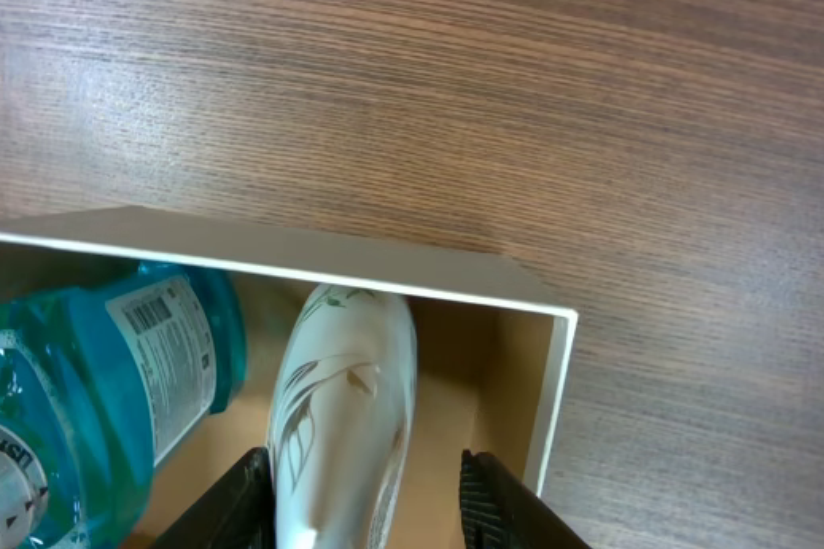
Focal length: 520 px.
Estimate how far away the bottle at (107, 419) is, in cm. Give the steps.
True size ≈ 7.0 cm
Endpoints: (70, 288), (136, 519)
Size in the image = √((136 − 70)² + (519 − 288)²) = 240 px
Distance from the camera = focal length × true size / size in the image = 520 × 7.0 / 240 = 15.2 cm
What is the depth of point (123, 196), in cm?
24.9
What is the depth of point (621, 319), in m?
0.250
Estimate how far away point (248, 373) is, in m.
0.262
